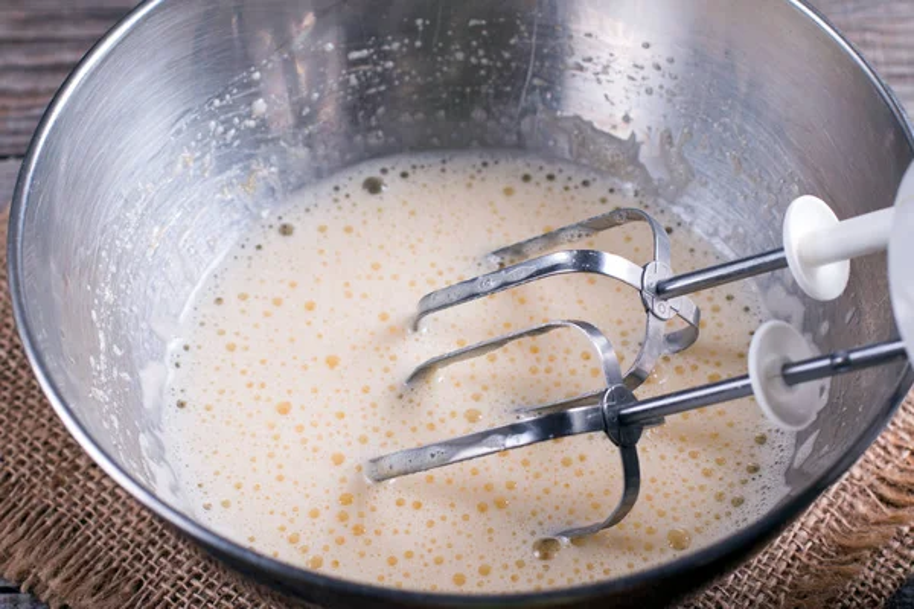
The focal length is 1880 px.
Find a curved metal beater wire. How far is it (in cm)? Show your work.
Location: (594, 267)
Edges: (427, 294), (698, 309)
Apparent size = √((698 - 427)² + (309 - 294)²) = 271 px
Actual size ≈ 7.2 cm
Distance from the camera = focal length × actual size / apparent size = 1880 × 7.2 / 271 = 49.9 cm
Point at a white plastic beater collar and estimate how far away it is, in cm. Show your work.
Location: (829, 244)
Edges: (788, 262), (891, 216)
Apparent size = √((891 - 788)² + (262 - 216)²) = 113 px
Actual size ≈ 2.6 cm
Distance from the camera = focal length × actual size / apparent size = 1880 × 2.6 / 113 = 43.3 cm
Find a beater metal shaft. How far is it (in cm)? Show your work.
Location: (626, 413)
Edges: (366, 472), (901, 349)
Apparent size = √((901 - 366)² + (472 - 349)²) = 549 px
Actual size ≈ 13.3 cm
Distance from the camera = focal length × actual size / apparent size = 1880 × 13.3 / 549 = 45.5 cm
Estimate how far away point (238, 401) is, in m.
0.527
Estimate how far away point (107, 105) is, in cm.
51.1
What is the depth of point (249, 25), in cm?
54.3
